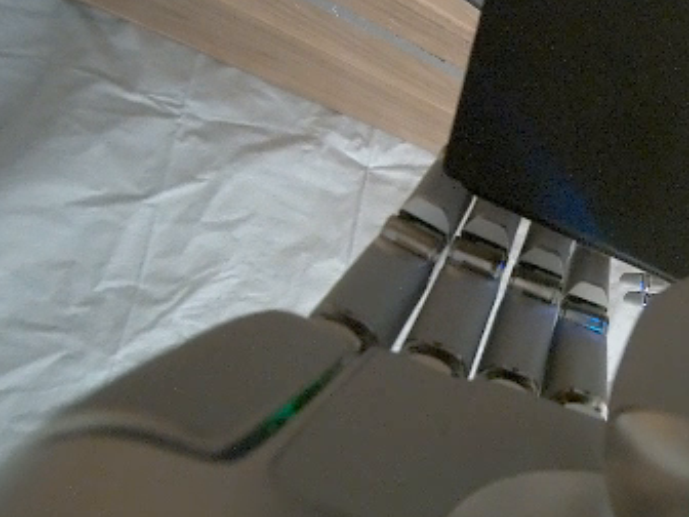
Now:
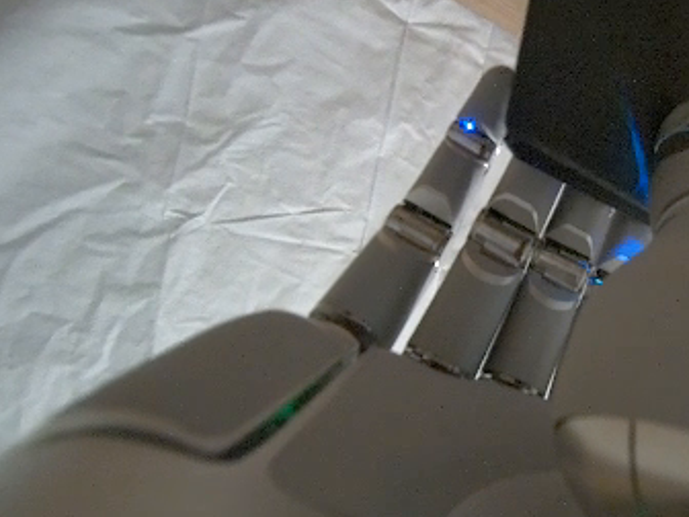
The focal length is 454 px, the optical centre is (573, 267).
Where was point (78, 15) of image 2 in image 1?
[32, 194]
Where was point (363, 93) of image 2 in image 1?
[325, 236]
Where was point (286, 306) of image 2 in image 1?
hidden
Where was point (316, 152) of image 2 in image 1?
[276, 298]
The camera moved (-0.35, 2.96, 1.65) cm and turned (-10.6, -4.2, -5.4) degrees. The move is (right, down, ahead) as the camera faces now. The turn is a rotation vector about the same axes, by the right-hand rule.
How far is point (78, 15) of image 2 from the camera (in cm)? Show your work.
In image 1: (32, 194)
Lens distortion: small, but non-square pixels can throw off triangulation
Depth by eye ≈ 45.6 cm
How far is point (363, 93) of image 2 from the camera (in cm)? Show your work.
In image 1: (325, 236)
Lens distortion: small, but non-square pixels can throw off triangulation
Depth by eye ≈ 59.0 cm
